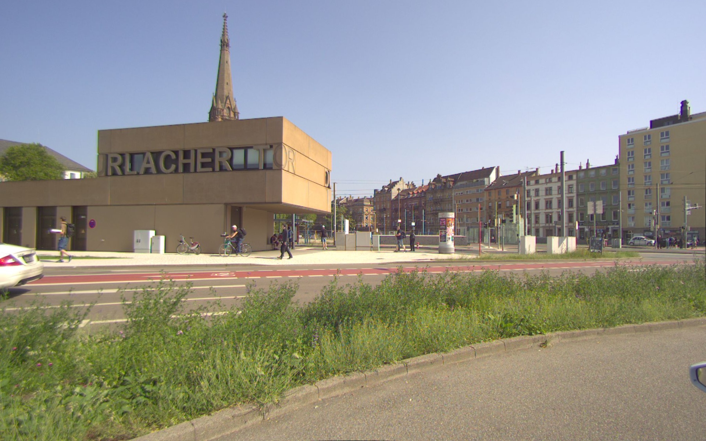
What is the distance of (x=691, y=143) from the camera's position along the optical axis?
68731 mm

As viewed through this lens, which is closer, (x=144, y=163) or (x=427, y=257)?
(x=427, y=257)

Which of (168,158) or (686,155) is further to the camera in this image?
(686,155)

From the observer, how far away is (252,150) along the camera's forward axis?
68.7ft

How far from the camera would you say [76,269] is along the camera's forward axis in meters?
11.9

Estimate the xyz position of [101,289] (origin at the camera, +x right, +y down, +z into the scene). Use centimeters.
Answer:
(-587, 147, 837)

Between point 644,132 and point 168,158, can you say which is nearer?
point 168,158

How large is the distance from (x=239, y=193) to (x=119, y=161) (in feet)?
29.7

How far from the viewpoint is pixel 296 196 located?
22.3m

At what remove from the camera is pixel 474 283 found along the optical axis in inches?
254

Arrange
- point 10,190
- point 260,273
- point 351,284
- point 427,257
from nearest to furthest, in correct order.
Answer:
point 351,284 < point 260,273 < point 427,257 < point 10,190

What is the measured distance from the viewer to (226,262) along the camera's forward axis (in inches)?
627

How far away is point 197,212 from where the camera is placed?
21.3 meters

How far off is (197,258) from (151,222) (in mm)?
7776

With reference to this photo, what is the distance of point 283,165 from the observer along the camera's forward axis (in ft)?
67.5

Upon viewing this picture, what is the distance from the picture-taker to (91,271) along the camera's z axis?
1121 centimetres

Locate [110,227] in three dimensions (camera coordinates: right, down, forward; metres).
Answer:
(-15.40, 0.25, 22.78)

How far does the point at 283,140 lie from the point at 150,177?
344 inches

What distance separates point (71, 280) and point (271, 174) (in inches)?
465

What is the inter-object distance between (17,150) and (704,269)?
107477 millimetres

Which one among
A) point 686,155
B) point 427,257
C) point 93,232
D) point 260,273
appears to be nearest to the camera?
point 260,273

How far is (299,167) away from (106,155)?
12.3 meters

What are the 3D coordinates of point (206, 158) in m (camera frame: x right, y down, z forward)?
(-8.77, -3.66, 21.30)
